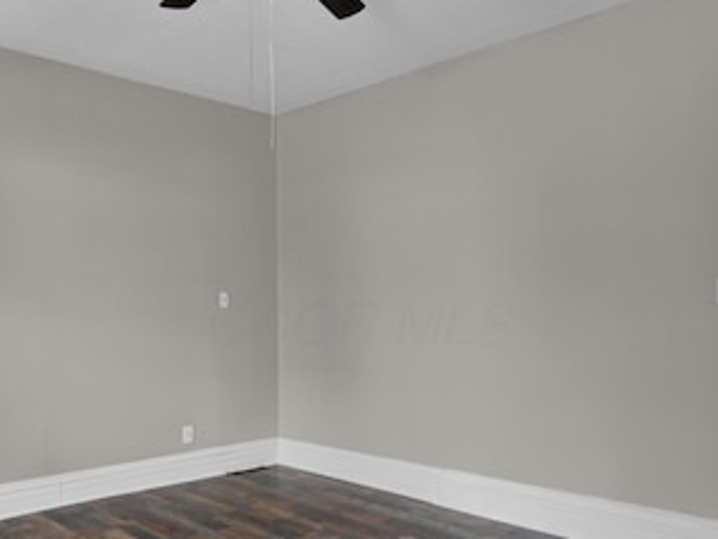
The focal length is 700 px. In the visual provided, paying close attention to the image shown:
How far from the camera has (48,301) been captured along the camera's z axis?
4262mm

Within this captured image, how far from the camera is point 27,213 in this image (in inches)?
166

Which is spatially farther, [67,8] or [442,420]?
[442,420]

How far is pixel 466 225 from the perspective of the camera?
427 cm

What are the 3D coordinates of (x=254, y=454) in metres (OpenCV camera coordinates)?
(-0.79, 1.40, 5.20)

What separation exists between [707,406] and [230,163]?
3550 mm

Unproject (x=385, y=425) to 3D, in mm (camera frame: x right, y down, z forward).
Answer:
(178, 1058, 4663)

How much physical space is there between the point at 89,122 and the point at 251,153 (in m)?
1.24

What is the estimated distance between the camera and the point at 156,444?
4687 mm

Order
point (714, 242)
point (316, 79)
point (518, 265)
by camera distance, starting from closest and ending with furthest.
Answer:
point (714, 242)
point (518, 265)
point (316, 79)

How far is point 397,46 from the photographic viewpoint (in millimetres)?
4180

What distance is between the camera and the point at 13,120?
13.8 feet

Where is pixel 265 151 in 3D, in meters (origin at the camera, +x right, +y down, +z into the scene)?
(-0.71, -0.89, 5.48)

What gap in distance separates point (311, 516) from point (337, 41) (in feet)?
8.98

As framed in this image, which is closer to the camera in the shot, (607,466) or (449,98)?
(607,466)

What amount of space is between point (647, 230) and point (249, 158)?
2.99 metres

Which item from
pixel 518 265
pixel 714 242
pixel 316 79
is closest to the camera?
pixel 714 242

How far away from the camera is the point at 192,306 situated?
4942 mm

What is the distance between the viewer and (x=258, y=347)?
532cm

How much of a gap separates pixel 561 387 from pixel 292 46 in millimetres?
2465

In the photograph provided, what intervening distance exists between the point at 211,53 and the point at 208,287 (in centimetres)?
161

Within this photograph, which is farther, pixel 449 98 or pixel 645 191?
pixel 449 98

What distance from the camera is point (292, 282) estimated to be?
5391 mm
